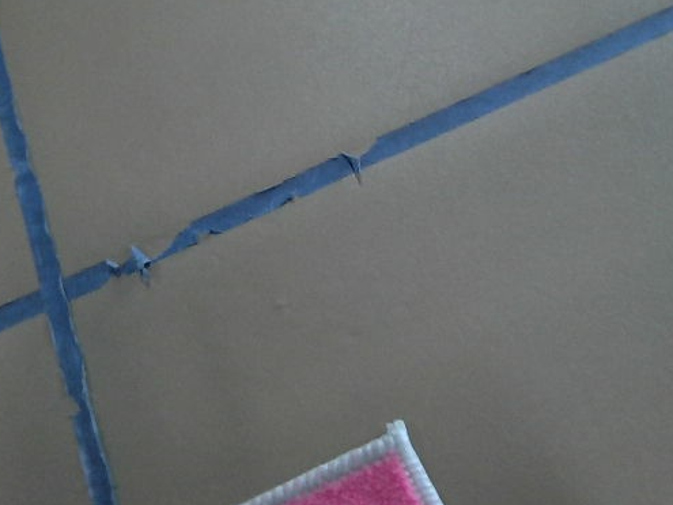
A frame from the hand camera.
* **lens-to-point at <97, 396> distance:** 23.0 cm.
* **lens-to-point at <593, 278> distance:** 21.5 cm.
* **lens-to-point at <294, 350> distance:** 22.4 cm.
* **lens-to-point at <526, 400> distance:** 20.5 cm.
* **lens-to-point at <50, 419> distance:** 23.0 cm.
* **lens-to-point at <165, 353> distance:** 23.1 cm.
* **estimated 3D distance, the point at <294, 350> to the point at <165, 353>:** 4.8 cm.
